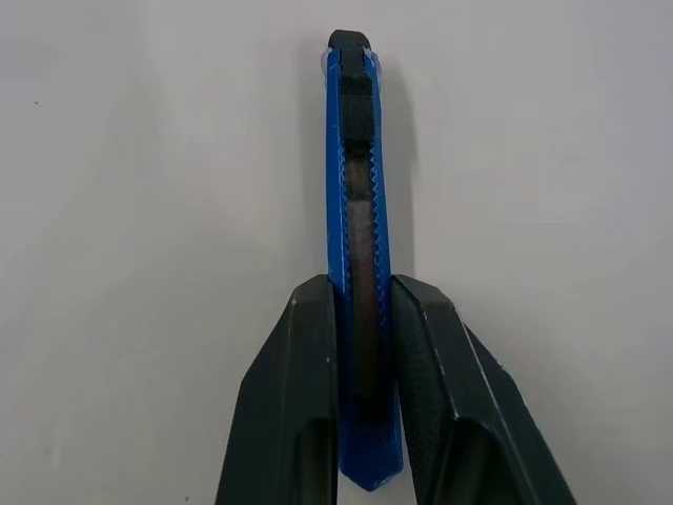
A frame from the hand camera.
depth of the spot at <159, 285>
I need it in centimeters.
Roughly 9.7cm from the viewpoint.

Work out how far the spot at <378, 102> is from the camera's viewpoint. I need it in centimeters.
Maybe 10.7cm.

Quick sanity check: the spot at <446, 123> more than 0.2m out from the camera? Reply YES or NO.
NO

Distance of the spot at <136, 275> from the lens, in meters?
Depth: 0.097m.

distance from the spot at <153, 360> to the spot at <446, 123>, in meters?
It comes to 0.096m.

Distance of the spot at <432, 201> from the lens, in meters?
About 0.106m.

